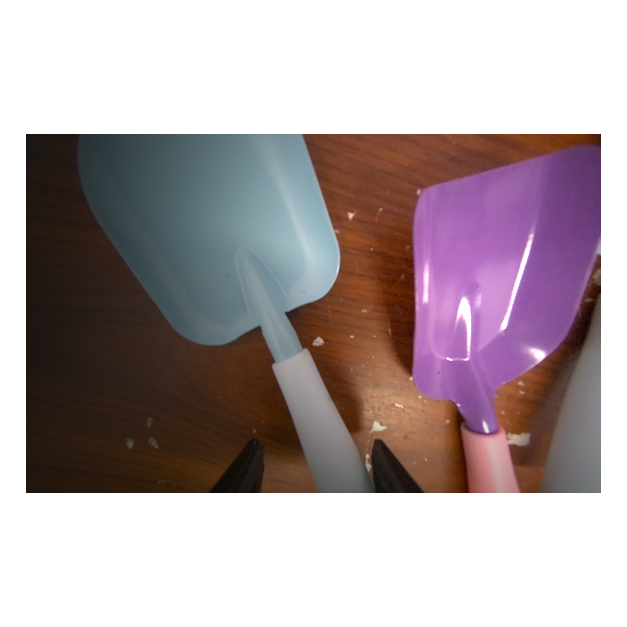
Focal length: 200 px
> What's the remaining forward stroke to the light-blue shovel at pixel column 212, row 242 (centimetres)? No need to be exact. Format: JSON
{"value_cm": 3}
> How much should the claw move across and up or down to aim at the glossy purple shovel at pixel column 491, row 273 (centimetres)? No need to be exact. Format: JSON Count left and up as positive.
{"left_cm": -8, "up_cm": 7}
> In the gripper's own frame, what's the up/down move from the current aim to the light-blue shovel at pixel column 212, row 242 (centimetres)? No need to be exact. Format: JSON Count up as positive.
{"up_cm": 8}
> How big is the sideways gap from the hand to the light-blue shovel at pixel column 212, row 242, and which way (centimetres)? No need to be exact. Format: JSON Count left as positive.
{"left_cm": 4}
